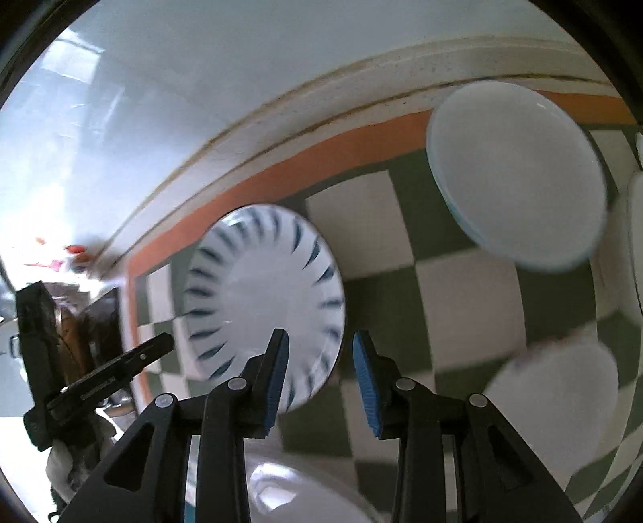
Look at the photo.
How far is the pale plate @ (519, 173) from me, looking through this camera? Roughly is fine.
138 mm
At what distance from the camera does the spot at (483, 388) appear? Roughly is fine.
147 mm
Is the spot at (366, 65) further back in the scene than the spot at (254, 321)?
No
which of the spot at (311, 219) and the spot at (478, 260) does the camera see from farther away
The spot at (311, 219)
does the camera sit more than 120 mm from the spot at (187, 177)
Yes
Say how far the pale plate @ (519, 173) is from the spot at (265, 330). Roughly is fine.
262 mm
Give me the range from the camera to the spot at (265, 330). Roughly is fine.
229 mm
